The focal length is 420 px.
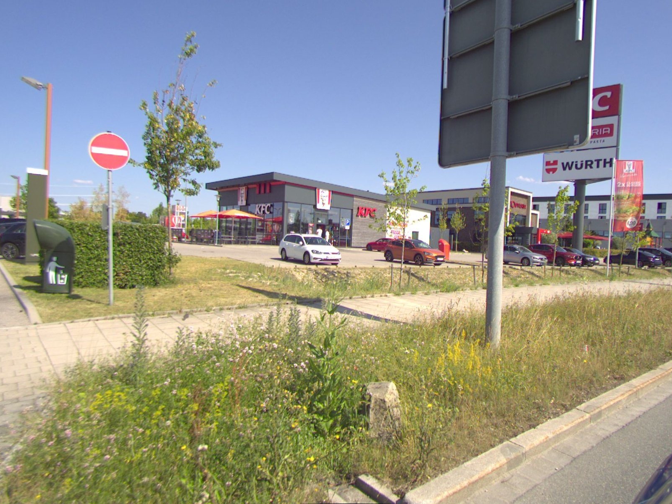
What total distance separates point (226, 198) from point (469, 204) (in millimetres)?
35546

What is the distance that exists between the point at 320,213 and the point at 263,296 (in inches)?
1308

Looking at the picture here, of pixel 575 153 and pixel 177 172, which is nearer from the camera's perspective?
pixel 177 172

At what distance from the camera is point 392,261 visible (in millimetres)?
26411

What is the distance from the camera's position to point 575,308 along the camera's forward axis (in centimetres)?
800

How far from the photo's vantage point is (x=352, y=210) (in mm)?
44910

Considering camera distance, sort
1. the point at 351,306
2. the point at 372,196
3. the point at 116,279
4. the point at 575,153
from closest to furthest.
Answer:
1. the point at 351,306
2. the point at 116,279
3. the point at 372,196
4. the point at 575,153

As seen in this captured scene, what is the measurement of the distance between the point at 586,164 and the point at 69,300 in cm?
5488

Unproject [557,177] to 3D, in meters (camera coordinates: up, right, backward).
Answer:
(8.90, 27.60, -50.93)

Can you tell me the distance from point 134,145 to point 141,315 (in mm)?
2802

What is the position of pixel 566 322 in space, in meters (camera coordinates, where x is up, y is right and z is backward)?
(-1.24, 4.22, -7.51)

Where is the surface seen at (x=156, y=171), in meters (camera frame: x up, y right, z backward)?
(1.97, -4.51, -10.67)

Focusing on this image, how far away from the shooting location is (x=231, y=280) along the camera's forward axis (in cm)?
1149

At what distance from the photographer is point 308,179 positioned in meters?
40.6

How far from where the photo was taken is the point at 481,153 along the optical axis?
6.55 metres

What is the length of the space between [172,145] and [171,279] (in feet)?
10.6

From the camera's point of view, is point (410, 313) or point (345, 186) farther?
point (345, 186)

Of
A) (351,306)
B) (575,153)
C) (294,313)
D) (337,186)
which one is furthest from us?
(575,153)

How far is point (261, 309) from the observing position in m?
7.71

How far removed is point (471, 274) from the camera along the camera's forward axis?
75.7 feet

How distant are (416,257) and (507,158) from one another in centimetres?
1894

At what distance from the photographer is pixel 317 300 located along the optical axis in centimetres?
883

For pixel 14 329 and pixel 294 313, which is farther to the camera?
pixel 294 313
